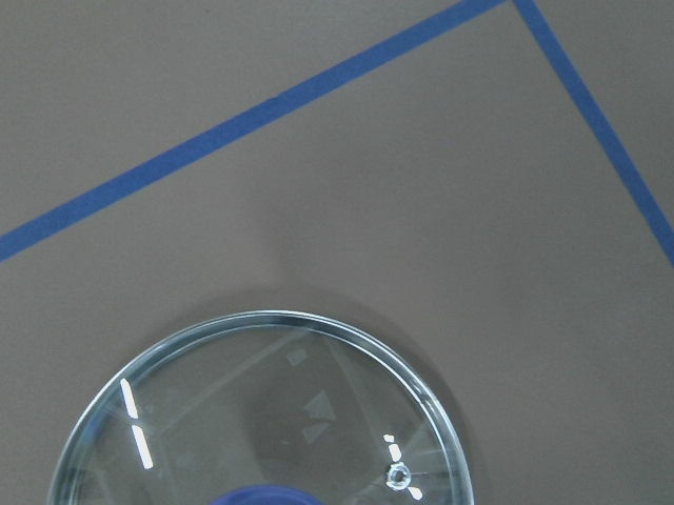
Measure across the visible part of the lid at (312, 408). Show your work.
True size ≈ 15.5 cm
Edges: (87, 408), (441, 408)
Size in the image = 441 − 87 = 354 px
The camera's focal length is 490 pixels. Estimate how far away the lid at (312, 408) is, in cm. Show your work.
Depth = focal length × true size ÷ size in the image = 490 × 15.5 ÷ 354 = 21.5 cm
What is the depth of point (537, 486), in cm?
22.6
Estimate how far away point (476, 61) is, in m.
0.242
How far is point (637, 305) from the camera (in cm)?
23.8
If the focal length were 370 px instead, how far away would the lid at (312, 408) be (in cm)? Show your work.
Depth = focal length × true size ÷ size in the image = 370 × 15.5 ÷ 354 = 16.2 cm
